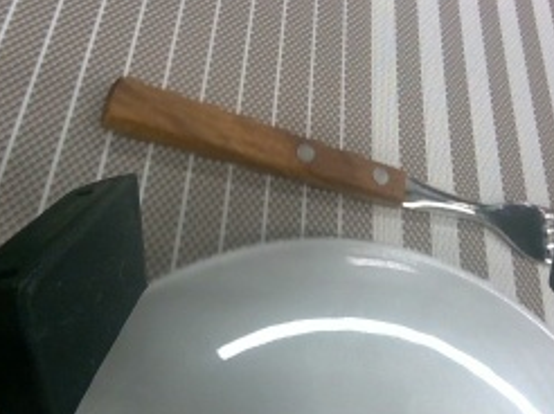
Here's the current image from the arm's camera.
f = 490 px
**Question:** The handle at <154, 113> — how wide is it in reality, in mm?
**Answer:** Roughly 13 millimetres.

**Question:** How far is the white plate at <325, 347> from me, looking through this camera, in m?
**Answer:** Roughly 0.138 metres.

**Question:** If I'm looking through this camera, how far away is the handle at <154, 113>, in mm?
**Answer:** Roughly 143 millimetres.

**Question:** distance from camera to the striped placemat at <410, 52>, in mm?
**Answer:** Roughly 206 millimetres.

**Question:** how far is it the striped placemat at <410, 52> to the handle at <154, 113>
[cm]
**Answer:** Roughly 11.5 centimetres.

